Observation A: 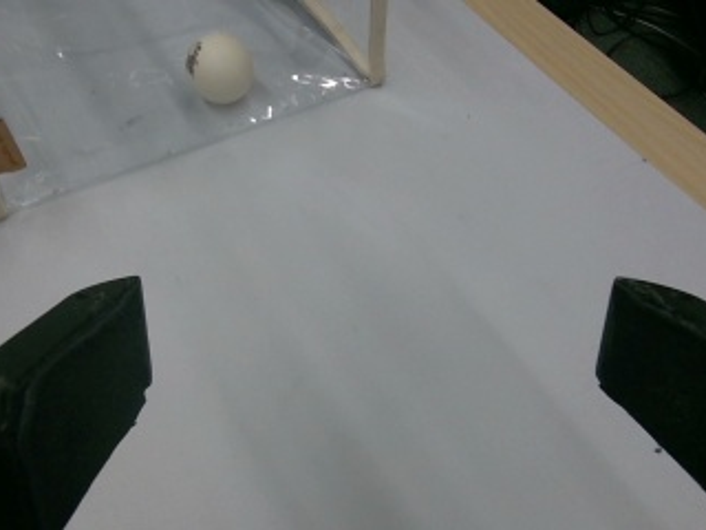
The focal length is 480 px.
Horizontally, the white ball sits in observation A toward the left.
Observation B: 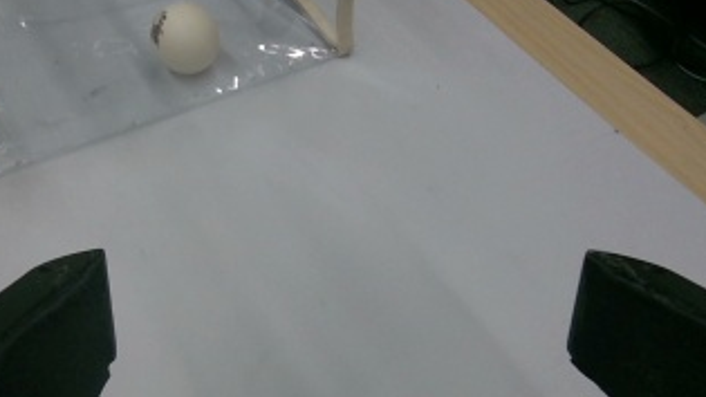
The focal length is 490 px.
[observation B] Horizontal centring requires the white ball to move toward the right.
